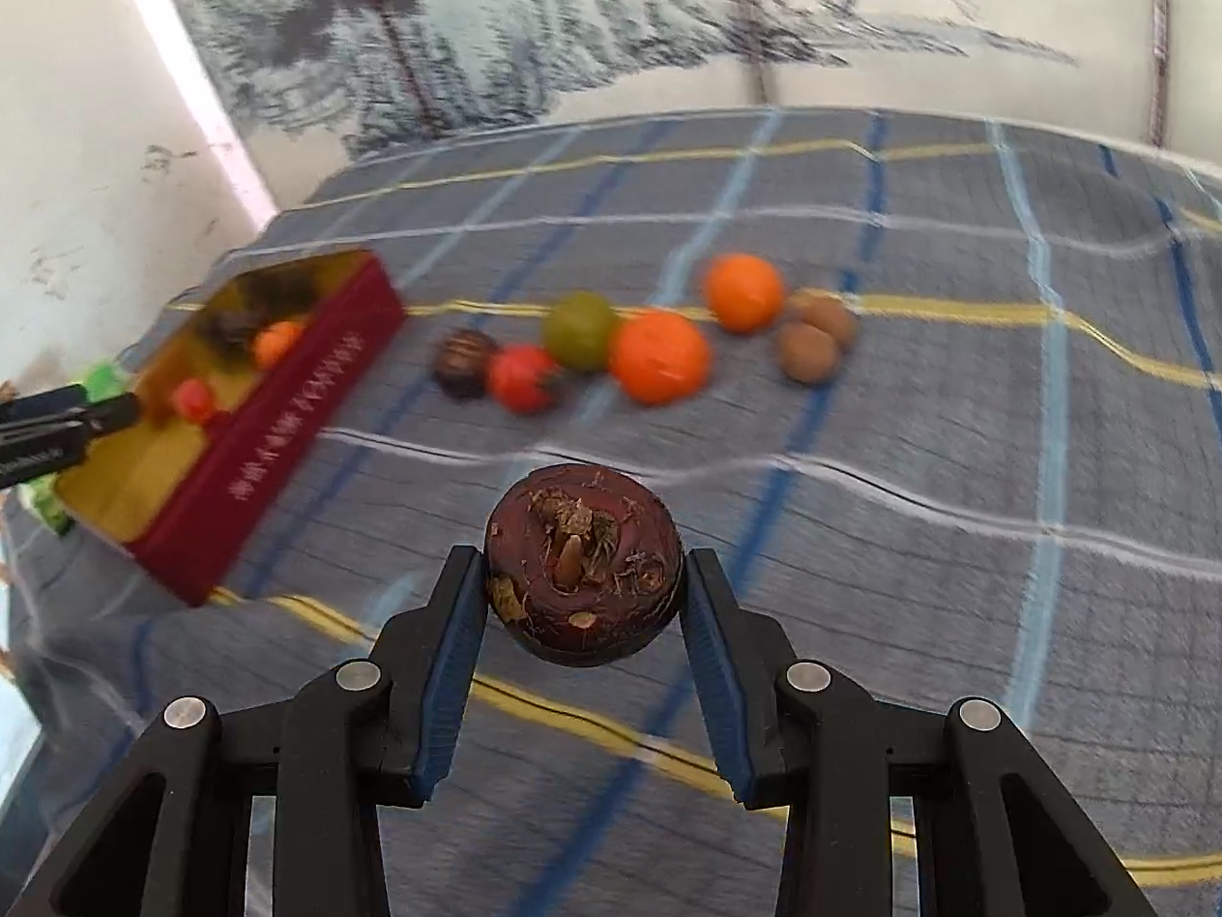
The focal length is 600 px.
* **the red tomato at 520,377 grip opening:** 0.032 m
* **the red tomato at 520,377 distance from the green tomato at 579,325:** 0.036 m
